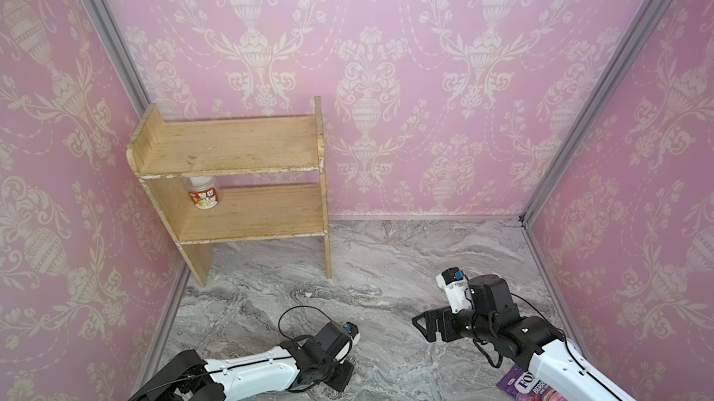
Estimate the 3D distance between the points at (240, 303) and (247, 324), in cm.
7.7
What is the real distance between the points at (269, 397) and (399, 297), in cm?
44.9
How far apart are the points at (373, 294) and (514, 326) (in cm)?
49.7
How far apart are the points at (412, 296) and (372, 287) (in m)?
0.121
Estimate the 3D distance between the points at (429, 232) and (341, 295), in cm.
40.1
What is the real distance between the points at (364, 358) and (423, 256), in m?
0.408
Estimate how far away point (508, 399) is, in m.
0.835
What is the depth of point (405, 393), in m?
0.844
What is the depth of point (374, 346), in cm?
92.6
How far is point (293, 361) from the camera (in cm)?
61.1
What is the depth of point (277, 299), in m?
1.020
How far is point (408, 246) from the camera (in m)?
1.157
